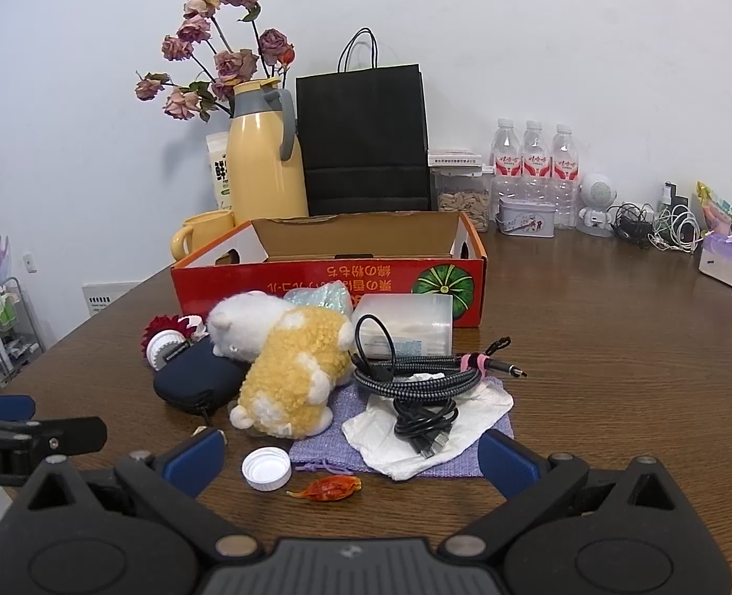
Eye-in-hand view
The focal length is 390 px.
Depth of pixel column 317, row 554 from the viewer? Pixel column 317, row 554 is at a depth of 4.9 centimetres.
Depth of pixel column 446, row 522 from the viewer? Pixel column 446, row 522 is at a depth of 17.9 centimetres.
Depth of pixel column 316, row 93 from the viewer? Pixel column 316, row 93 is at a depth of 70.1 centimetres.
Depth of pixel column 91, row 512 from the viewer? Pixel column 91, row 512 is at a depth of 5.0 centimetres.
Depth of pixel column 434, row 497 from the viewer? Pixel column 434, row 497 is at a depth of 19.5 centimetres.
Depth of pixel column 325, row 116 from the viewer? Pixel column 325, row 116 is at a depth of 71.5 centimetres.
